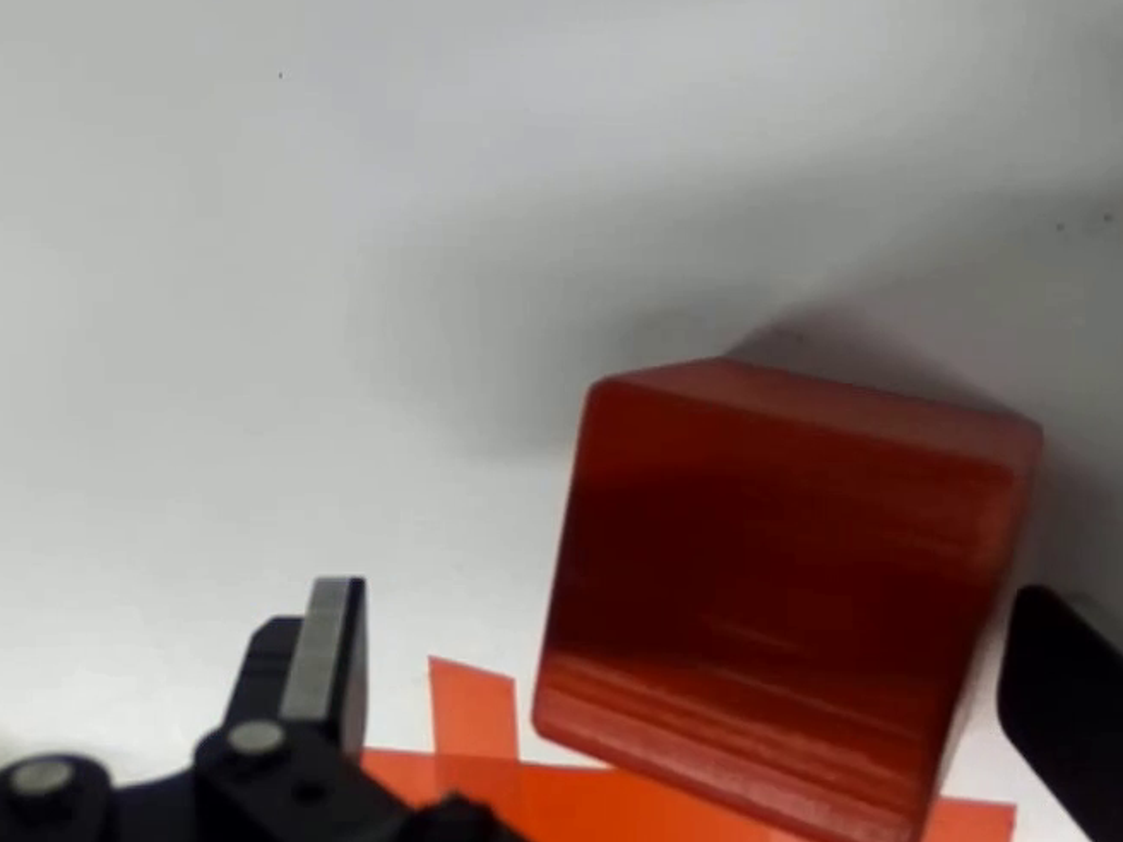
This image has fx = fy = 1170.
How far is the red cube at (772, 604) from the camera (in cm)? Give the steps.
Physical size ≈ 5.2 cm
Edge pixels: (559, 558), (978, 649)
Size in the image = √((978 - 559)² + (649 - 558)²) = 429 px
Distance = focal length · physical size / size in the image = 1170 · 5.2 / 429 = 14.2 cm
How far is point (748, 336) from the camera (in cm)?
18.6
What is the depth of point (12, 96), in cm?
26.1
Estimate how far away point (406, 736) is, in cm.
22.9
